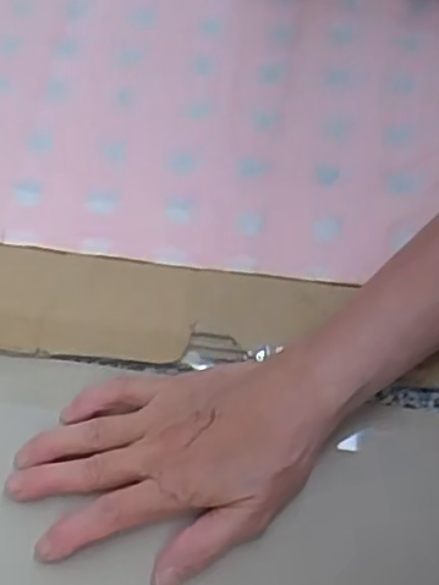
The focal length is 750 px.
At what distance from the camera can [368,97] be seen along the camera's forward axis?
0.504 metres

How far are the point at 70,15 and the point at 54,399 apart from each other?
11.26 inches

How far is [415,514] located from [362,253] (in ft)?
0.494

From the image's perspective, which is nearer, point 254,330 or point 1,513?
point 1,513

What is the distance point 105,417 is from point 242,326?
0.094 m

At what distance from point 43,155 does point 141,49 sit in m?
0.114

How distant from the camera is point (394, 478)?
0.404 m

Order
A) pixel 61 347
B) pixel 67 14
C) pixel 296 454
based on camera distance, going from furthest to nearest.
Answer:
pixel 67 14, pixel 61 347, pixel 296 454

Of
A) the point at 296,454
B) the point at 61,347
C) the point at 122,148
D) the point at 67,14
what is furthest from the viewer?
the point at 67,14

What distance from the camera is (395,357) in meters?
0.374

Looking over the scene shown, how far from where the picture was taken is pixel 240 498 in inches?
14.00

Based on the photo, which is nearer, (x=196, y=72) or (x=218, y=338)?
(x=218, y=338)

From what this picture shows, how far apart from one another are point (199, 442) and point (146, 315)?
0.092m

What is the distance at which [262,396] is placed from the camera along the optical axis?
368 millimetres

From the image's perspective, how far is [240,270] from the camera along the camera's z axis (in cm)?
44.1

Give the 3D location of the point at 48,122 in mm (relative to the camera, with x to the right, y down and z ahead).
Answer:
(-111, -109, 489)

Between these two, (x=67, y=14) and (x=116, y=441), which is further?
(x=67, y=14)

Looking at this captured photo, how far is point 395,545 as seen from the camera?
15.65 inches

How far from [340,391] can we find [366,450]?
58mm

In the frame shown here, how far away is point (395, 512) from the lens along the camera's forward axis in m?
0.402

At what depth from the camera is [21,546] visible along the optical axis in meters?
0.381

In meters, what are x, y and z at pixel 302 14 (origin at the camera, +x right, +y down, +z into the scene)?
(0.059, -0.199, 0.552)

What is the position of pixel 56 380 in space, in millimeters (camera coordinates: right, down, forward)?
(-90, 49, 413)
